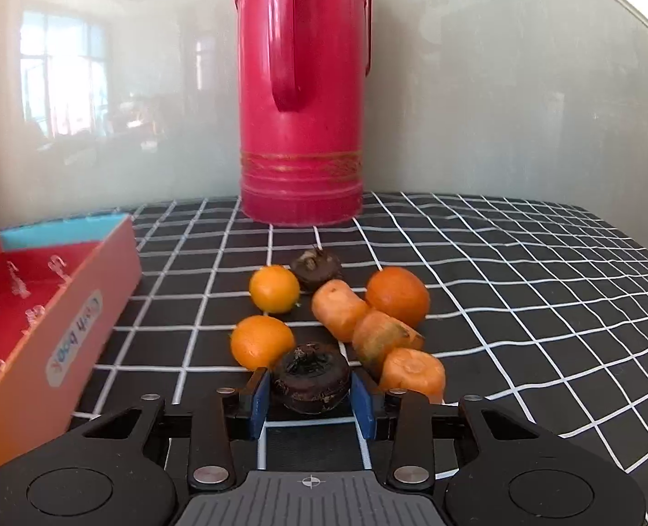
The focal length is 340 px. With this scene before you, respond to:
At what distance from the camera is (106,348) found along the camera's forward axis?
18.5cm

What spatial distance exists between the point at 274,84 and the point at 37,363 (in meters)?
0.276

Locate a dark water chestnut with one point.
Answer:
[312,376]

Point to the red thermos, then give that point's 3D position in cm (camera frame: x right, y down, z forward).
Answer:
(300, 102), at (-2.1, -15.5, 30.3)

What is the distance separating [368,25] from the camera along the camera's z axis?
325 mm

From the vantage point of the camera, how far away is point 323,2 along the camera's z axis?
0.258 metres

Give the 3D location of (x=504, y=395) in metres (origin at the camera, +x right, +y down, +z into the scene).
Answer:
(0.101, 0.071, 0.160)

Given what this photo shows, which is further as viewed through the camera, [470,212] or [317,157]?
[470,212]

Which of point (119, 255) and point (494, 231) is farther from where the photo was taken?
point (494, 231)

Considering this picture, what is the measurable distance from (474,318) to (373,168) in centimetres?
32.6

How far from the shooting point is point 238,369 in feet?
0.586

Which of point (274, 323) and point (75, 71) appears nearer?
point (274, 323)

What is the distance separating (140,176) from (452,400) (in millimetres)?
494

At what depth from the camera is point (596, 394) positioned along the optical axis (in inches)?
5.99

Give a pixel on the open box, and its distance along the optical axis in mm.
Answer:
(38, 298), 220 mm

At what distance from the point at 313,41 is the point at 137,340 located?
295 mm

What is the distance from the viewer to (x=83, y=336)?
158 mm

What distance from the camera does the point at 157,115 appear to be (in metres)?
0.416

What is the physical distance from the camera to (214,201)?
44.2 centimetres

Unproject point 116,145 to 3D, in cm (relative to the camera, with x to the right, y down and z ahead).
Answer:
(-30.7, -18.4, 42.2)
